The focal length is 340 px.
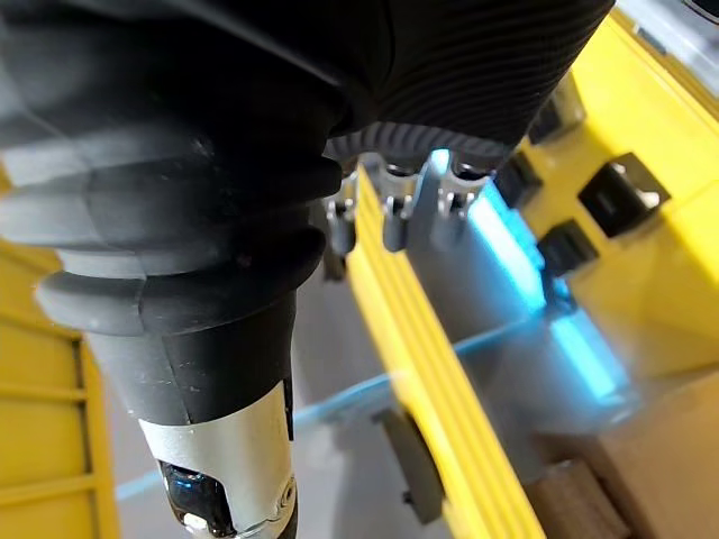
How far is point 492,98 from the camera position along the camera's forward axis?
0.272ft

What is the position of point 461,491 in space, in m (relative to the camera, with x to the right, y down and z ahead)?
(0.112, 0.213, 0.353)

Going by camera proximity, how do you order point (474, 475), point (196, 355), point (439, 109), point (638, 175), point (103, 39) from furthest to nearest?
point (638, 175) > point (474, 475) > point (439, 109) > point (196, 355) > point (103, 39)

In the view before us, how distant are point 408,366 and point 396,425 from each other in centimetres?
13.4

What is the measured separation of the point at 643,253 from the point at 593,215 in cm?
10.1

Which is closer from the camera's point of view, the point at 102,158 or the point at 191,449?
the point at 102,158

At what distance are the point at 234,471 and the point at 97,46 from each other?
8.6 centimetres

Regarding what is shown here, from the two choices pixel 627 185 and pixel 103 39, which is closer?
pixel 103 39

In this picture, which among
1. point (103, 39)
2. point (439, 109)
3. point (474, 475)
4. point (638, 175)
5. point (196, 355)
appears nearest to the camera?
point (103, 39)

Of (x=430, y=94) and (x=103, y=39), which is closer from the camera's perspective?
(x=103, y=39)

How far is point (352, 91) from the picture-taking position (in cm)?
6.6

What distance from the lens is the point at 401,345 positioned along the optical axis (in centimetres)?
39.6

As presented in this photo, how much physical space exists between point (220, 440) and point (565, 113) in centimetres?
75.0

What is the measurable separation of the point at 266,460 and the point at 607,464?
0.579 m

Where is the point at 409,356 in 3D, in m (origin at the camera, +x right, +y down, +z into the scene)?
(0.066, 0.083, 0.392)

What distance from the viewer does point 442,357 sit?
40.7 centimetres

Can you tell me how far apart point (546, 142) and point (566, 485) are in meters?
0.600

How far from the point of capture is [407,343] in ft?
1.307

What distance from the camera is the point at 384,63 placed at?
66 mm

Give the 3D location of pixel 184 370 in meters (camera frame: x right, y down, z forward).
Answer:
(-0.032, 0.016, 0.065)

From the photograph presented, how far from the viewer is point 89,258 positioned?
53 mm

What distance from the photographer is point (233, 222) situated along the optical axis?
54mm

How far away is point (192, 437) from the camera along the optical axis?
0.256ft
